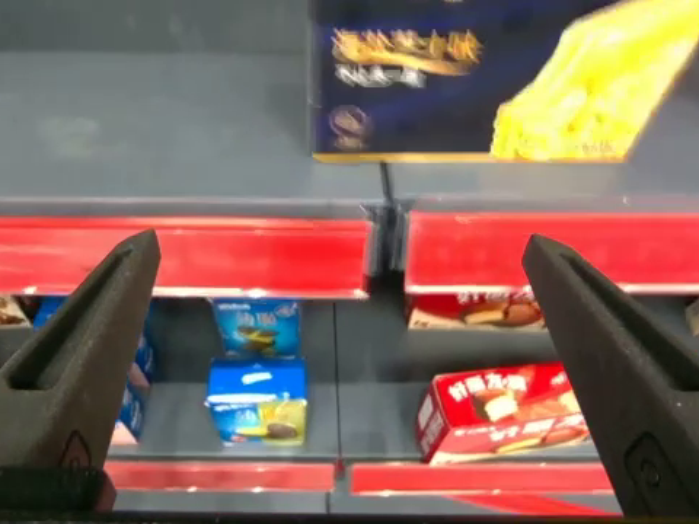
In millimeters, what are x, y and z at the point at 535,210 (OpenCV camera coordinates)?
(90, -25, 239)

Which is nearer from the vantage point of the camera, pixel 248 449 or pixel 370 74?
pixel 370 74

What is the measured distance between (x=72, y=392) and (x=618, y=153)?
10.51 inches

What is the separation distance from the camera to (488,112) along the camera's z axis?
23.1 centimetres

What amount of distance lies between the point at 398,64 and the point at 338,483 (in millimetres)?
504

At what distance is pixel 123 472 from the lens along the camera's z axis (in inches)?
20.22

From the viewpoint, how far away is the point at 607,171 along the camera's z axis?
9.91 inches

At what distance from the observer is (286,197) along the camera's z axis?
22.8 cm

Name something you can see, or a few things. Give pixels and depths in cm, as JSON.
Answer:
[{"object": "red rail", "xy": [241, 255], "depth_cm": 23.1}, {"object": "red carton", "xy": [504, 408], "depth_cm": 49.5}]

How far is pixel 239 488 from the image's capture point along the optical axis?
1.805 feet

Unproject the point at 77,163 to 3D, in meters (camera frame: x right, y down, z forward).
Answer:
(-0.141, -0.051, 0.234)

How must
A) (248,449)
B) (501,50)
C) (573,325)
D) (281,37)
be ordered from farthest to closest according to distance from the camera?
1. (248,449)
2. (281,37)
3. (501,50)
4. (573,325)

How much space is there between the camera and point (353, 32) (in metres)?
0.198

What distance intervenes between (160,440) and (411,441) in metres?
0.290

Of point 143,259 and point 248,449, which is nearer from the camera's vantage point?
point 143,259

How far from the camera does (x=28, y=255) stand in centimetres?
21.9

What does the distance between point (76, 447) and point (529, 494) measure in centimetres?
62.3

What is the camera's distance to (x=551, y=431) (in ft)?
1.716
